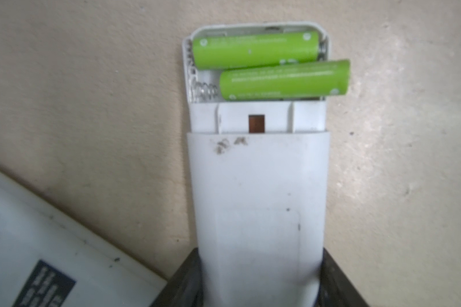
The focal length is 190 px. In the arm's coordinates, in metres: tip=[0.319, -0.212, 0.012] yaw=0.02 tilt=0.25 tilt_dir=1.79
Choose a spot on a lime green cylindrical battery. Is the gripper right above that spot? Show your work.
Lime green cylindrical battery: pixel (254, 50)
Spot straight below the gripper: (256, 260)
Offset right in the image ≈ 0.000 m
Offset up in the image ≈ 0.085 m
Image right, in the arm's axes = (cos(yaw), sin(yaw)) = (cos(0.02), sin(0.02)) = (1.000, 0.020)
Image up, in the arm's axes = (-sin(yaw), cos(yaw)) = (-0.020, 1.000)
Move = offset right × image right + offset up × image up = 0.000 × (1.000, 0.020) + 0.085 × (-0.020, 1.000) = (-0.002, 0.085) m
New position = tip + move = (0.319, -0.212) + (-0.002, 0.085) = (0.317, -0.127) m
Distance to move = √((-0.002)² + 0.085²) = 0.085 m
Lined up (within 0.02 m)? 0.085 ≥ 0.02, so no
